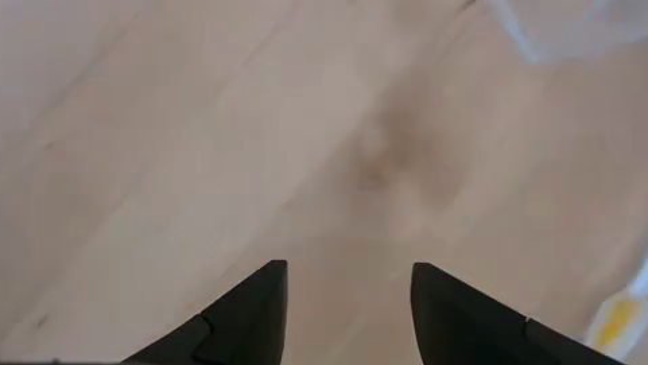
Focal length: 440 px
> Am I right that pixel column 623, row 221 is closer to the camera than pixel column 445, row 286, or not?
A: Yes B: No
B: No
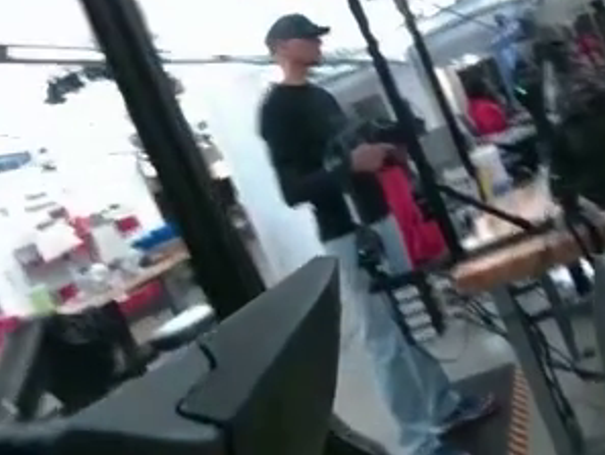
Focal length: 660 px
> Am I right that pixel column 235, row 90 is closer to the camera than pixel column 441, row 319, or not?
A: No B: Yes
A: No
